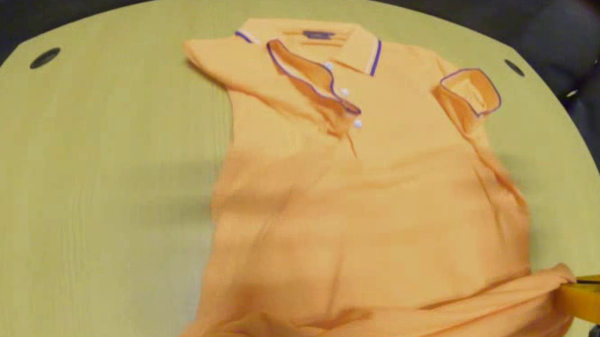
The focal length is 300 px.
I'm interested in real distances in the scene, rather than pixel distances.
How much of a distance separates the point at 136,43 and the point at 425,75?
0.41m

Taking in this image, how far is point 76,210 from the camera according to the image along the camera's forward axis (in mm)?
194

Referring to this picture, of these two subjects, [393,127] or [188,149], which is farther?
[393,127]

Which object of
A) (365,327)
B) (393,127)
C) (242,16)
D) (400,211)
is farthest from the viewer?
(242,16)

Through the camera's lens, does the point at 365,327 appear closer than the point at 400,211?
Yes

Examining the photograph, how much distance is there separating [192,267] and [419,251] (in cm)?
17.6

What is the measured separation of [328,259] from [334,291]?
0.085 feet

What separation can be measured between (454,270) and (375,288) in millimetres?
79

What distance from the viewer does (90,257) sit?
17.4 centimetres

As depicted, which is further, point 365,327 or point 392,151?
point 392,151

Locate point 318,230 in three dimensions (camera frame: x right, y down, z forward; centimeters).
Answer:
(1.4, 5.0, 20.4)

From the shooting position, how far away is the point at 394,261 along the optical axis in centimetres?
20.1

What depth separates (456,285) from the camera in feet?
0.64

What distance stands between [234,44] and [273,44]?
0.05m

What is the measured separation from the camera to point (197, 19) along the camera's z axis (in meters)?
0.39

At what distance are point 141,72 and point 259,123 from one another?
0.621 feet

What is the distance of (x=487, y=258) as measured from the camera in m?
0.22

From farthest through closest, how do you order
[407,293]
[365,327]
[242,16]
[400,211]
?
[242,16] → [400,211] → [407,293] → [365,327]

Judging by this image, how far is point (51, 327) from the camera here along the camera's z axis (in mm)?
133

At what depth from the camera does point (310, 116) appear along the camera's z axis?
0.26 metres

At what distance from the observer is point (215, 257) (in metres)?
0.19

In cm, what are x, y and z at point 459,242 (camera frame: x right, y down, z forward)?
(14.3, 6.4, 22.1)

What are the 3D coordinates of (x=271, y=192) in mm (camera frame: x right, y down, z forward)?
(-22, 21, 219)
